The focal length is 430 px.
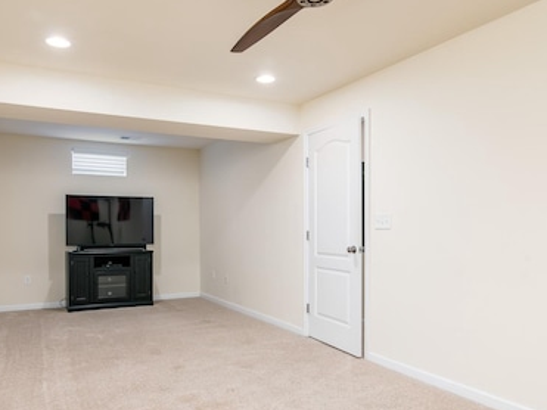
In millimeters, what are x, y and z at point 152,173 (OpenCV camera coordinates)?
(-1926, -488, 6682)

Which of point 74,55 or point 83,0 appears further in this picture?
point 74,55

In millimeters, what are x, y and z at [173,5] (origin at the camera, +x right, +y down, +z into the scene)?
(-595, -1158, 2558)

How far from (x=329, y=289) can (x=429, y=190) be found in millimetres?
1399

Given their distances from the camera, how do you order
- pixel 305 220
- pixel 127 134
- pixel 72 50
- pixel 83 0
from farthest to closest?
1. pixel 127 134
2. pixel 305 220
3. pixel 72 50
4. pixel 83 0

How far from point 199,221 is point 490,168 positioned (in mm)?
4937

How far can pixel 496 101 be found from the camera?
2850 millimetres

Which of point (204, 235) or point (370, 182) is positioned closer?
point (370, 182)

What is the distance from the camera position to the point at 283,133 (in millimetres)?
4582

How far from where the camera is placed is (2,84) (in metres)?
3.28

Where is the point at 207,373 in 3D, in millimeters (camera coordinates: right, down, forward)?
(-527, 1330, 3239)

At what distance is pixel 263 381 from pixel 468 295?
1561 mm

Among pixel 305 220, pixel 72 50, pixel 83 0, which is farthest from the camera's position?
pixel 305 220

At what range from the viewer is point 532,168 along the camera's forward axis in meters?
2.65

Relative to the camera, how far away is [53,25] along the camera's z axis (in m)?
2.73

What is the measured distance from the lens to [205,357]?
12.0 feet

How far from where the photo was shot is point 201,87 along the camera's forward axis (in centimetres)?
405

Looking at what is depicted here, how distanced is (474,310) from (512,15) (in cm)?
184

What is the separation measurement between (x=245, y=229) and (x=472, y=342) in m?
3.26

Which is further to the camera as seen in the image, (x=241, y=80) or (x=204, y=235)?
(x=204, y=235)

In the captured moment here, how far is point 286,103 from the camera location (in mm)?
4609

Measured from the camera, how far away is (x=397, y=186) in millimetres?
3507

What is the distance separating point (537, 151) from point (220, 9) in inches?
79.9
